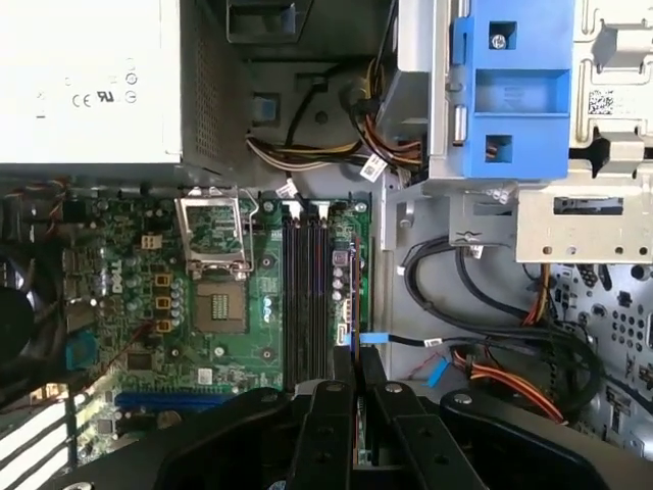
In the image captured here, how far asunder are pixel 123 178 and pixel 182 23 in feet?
0.375

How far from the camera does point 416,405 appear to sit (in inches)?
4.20

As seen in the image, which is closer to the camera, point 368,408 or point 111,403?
point 368,408

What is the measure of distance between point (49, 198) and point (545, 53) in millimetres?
307

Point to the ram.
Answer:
[356, 296]

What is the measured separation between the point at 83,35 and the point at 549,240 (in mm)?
215

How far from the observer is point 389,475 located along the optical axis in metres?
0.085

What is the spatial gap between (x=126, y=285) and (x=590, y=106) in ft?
1.062

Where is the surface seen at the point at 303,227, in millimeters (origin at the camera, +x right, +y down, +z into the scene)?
(-18, -17, 308)

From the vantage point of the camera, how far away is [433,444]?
0.084 m

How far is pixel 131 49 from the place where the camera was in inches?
6.63

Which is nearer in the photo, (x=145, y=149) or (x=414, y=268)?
(x=145, y=149)

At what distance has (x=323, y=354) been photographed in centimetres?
31.8

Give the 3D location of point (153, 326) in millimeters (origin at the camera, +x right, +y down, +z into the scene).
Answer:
(-140, 61, 323)

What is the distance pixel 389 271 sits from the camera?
1.085 ft

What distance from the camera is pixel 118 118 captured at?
17.1 centimetres

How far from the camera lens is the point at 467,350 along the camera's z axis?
32.5 cm

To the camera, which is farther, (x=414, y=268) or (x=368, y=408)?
(x=414, y=268)
